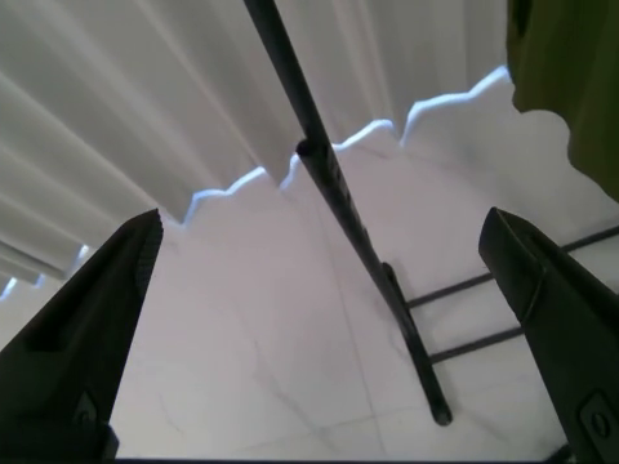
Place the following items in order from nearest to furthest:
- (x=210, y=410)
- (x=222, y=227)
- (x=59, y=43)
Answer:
(x=59, y=43), (x=210, y=410), (x=222, y=227)

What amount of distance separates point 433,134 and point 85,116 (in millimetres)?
987

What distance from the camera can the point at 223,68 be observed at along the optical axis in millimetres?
1069

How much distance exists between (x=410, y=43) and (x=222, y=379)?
1033 mm

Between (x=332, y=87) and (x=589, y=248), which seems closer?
(x=589, y=248)

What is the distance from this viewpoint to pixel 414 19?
41.70 inches

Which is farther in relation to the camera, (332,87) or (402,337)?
(332,87)

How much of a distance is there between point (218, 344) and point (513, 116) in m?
1.071

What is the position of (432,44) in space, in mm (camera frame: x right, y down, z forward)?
(328, -503, 1135)

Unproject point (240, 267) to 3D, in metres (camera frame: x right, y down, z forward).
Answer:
(-0.214, 0.110, 1.287)

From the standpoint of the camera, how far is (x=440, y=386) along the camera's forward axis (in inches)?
37.74

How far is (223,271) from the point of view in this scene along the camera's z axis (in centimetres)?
129.9

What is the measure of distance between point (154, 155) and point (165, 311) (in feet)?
1.600

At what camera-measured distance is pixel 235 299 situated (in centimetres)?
123.6

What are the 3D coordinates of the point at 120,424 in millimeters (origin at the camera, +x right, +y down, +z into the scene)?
(-534, 546, 1148)

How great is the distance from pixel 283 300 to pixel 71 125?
2.388 ft

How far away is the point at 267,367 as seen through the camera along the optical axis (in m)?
1.106

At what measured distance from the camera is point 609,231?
0.998 metres

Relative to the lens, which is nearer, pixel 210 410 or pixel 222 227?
pixel 210 410

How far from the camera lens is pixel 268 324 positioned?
116.5 cm

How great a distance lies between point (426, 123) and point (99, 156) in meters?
0.969

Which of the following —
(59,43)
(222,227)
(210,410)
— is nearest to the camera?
(59,43)

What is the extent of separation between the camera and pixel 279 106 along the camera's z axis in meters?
1.239
